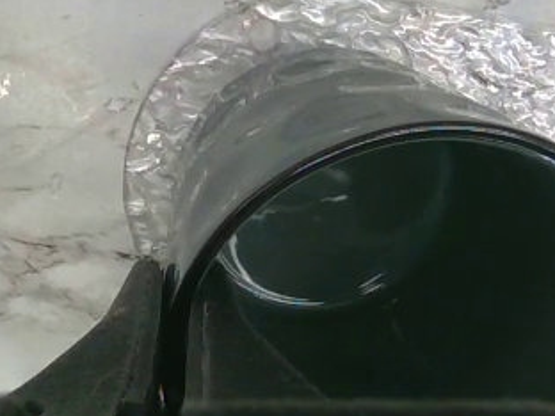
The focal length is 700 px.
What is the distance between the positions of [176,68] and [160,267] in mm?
76

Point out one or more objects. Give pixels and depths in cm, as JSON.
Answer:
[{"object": "dark glossy mug", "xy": [424, 258], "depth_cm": 20.0}]

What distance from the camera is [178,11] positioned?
7.53 inches

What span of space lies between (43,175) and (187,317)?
0.105m

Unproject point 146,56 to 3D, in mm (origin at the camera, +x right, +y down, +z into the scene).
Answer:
(-37, -43, 195)

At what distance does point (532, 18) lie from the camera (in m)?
0.203

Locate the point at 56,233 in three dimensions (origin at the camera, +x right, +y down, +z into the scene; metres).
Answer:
(-0.069, 0.008, 0.213)

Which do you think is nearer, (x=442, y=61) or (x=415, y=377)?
(x=415, y=377)

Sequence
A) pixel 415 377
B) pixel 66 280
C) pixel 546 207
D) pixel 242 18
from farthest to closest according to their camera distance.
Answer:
pixel 66 280, pixel 242 18, pixel 415 377, pixel 546 207

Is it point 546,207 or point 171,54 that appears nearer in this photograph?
point 546,207

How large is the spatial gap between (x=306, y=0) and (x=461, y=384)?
0.353 feet

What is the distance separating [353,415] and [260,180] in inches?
3.17

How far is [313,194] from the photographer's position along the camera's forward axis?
0.195 meters

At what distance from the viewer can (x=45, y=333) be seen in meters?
0.227

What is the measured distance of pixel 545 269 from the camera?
0.154 m

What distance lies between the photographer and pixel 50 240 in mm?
214

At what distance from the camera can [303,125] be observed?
128 millimetres

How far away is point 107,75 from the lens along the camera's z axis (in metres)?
0.196
